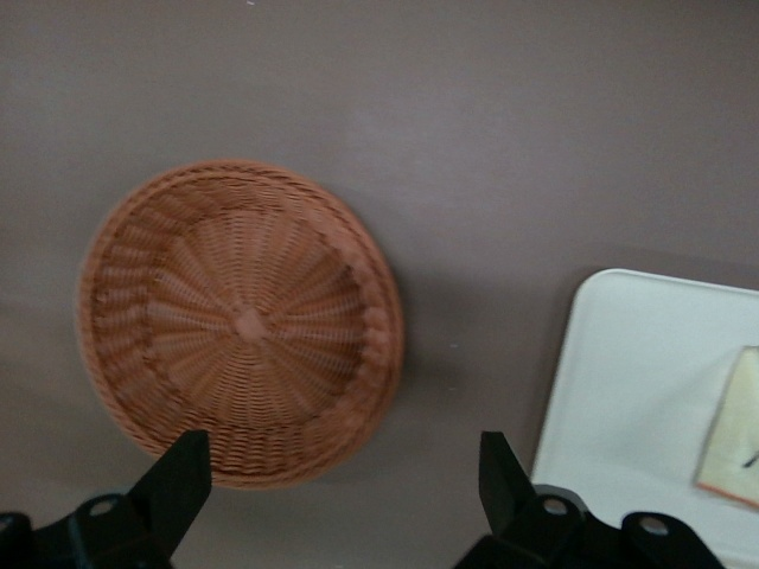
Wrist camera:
[request] Determine whether the basket at pixel (243, 320) is within 40cm of the end-effector fingertips.
[reply] Yes.
[request] Which is closer to the gripper's fingertips, the sandwich at pixel (733, 429) or the tray at pixel (617, 391)?
[reply] tray
